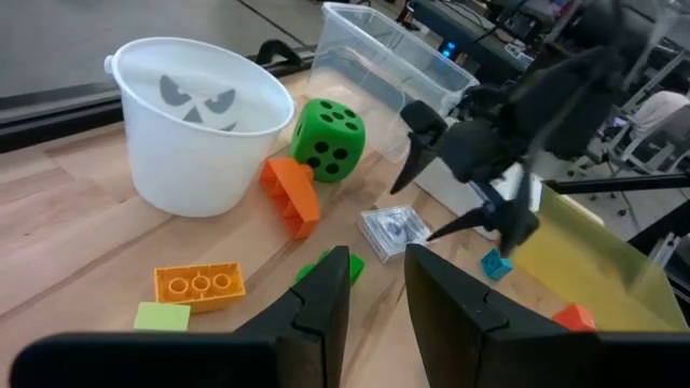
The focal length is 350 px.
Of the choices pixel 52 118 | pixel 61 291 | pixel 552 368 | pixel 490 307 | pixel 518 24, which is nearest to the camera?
pixel 552 368

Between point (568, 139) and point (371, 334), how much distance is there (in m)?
0.240

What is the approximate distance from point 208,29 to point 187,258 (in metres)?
2.893

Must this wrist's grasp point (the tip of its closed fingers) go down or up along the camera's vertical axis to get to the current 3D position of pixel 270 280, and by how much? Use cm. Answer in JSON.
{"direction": "down", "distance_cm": 5.9}

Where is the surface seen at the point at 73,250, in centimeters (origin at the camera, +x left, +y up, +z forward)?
(21.4, -4.2, 27.0)

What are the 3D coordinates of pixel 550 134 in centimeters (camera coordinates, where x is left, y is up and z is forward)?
(-16.2, 5.0, 27.7)

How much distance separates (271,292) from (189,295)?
0.239 feet

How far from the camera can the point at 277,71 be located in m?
0.611

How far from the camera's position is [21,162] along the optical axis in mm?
303

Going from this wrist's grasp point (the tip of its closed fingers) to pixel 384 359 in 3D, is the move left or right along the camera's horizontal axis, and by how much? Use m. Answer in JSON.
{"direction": "right", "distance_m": 0.023}

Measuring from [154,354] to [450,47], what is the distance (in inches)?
50.68

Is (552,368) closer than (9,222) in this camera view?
Yes

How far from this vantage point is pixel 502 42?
1.149m

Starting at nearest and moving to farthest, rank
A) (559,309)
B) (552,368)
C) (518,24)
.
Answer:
1. (552,368)
2. (559,309)
3. (518,24)

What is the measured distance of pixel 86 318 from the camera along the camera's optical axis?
24.3cm

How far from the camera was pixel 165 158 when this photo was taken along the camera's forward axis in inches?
11.07

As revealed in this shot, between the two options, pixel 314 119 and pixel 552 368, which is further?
pixel 314 119

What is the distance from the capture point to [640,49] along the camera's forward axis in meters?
0.289

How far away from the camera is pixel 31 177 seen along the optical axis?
297 millimetres

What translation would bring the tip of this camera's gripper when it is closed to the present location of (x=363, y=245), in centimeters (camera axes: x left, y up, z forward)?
(-0.9, -3.8, 30.4)

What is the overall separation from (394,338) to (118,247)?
0.852 feet

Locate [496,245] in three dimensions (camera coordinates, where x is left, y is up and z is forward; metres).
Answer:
(-0.230, -0.074, 0.538)

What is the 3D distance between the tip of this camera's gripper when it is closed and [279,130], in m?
0.222

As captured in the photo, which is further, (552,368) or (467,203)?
(467,203)

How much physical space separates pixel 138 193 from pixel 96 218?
4.4 cm

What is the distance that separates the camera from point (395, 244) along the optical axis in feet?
1.369

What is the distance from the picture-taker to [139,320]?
227 millimetres
